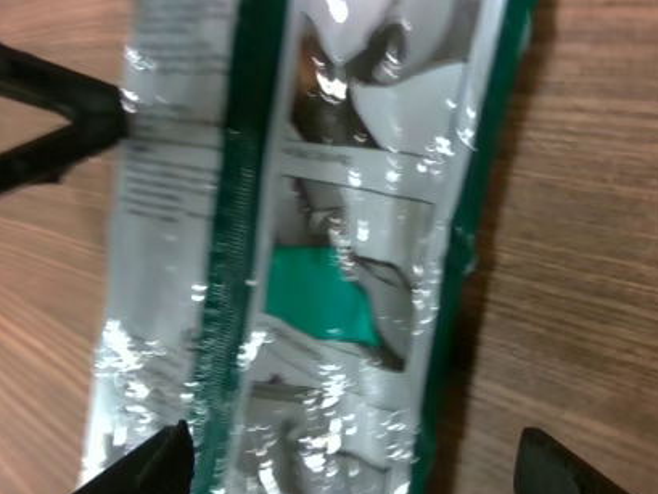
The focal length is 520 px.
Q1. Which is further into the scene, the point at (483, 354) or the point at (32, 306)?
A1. The farther one is the point at (32, 306).

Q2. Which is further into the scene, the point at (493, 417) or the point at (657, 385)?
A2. The farther one is the point at (493, 417).

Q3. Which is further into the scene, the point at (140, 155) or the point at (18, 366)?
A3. The farther one is the point at (18, 366).

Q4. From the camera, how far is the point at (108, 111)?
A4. Around 16.3 cm.

